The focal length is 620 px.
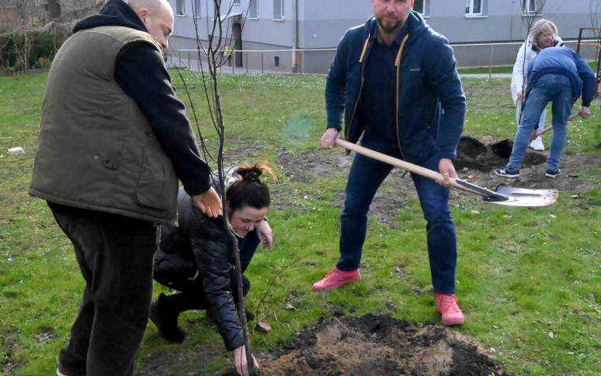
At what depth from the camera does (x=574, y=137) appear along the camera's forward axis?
360 inches

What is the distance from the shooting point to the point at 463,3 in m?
25.3

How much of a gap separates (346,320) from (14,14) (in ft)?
71.2

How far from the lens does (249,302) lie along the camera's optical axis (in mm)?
4239

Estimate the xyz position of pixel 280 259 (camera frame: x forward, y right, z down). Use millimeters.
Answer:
(4998, -154, 574)

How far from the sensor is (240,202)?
326cm

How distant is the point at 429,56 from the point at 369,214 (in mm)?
2527

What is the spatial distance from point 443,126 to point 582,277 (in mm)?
1714

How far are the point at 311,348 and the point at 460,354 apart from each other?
0.85 meters

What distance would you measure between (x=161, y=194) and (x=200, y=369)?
129 cm

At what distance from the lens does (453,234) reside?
13.0 ft

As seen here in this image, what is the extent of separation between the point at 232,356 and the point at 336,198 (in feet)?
10.4

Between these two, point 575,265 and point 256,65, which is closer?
point 575,265

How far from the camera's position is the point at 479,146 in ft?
27.2

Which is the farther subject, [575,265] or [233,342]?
[575,265]

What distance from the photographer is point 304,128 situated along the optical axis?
10419 mm

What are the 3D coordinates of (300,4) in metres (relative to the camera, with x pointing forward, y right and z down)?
(23.17, 0.00, -6.83)

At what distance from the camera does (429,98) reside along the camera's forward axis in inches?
154

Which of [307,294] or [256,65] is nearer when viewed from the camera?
[307,294]

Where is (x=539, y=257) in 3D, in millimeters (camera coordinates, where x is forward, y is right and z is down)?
(4902, 1929, 559)

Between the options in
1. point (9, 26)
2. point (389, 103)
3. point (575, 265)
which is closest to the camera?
point (389, 103)

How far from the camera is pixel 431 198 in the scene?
3926 millimetres

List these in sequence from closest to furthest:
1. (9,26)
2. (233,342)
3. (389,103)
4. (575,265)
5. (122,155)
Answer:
(122,155) → (233,342) → (389,103) → (575,265) → (9,26)
